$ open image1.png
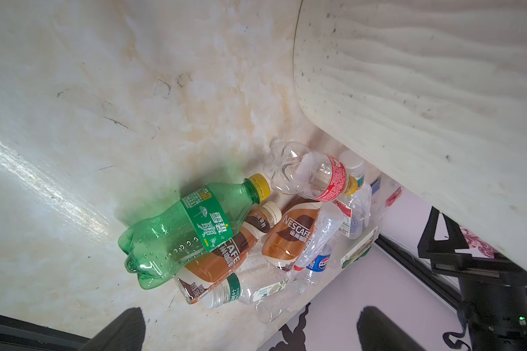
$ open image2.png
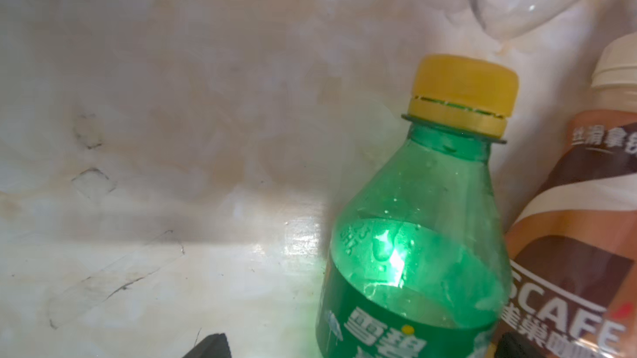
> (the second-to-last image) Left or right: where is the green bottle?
Left.
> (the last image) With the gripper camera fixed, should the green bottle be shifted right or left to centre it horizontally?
Left.
